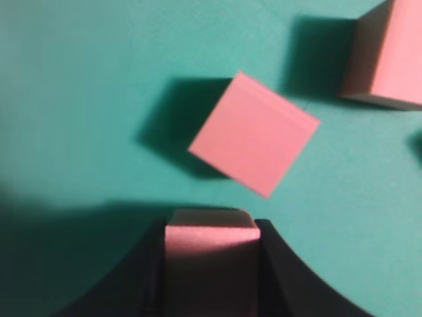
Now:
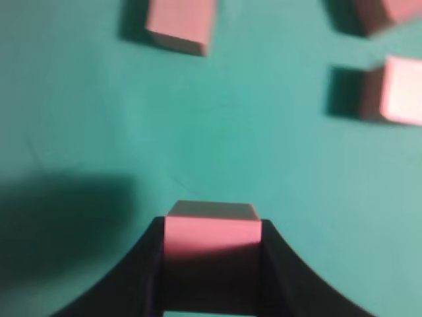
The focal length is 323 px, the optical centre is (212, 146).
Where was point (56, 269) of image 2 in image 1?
out of view
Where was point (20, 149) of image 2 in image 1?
out of view
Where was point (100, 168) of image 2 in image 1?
out of view
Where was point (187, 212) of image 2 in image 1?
moved
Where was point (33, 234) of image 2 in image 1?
out of view
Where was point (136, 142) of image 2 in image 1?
out of view
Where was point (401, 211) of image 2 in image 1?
out of view
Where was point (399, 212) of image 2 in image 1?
out of view
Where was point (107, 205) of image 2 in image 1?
out of view
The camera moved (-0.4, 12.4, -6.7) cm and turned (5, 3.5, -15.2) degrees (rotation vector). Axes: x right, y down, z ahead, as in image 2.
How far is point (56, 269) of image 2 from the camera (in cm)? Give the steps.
Same point in image 1: out of view, so can't triangulate
Depth by eye ≈ 20.8 cm
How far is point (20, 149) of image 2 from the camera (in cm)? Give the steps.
Same point in image 1: out of view, so can't triangulate
Depth by eye ≈ 20.3 cm
